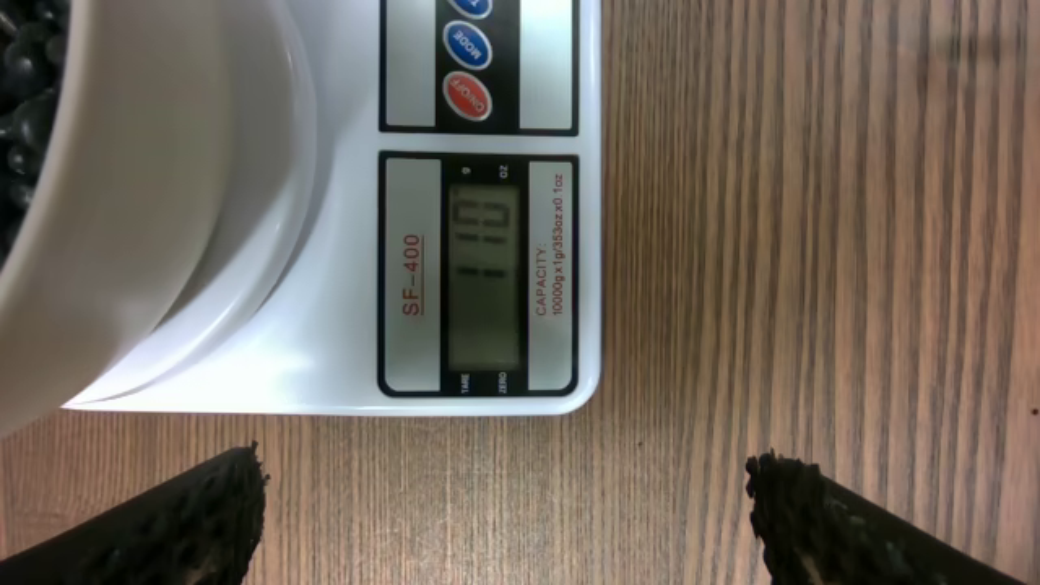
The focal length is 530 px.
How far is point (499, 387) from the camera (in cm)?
14.8
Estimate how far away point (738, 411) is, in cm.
16.3
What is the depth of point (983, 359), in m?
0.159
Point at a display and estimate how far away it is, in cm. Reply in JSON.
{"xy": [481, 203], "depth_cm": 14.7}
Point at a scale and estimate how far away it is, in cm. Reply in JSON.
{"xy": [392, 294], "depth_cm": 14.6}
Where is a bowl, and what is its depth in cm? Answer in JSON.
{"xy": [117, 226], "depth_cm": 7.9}
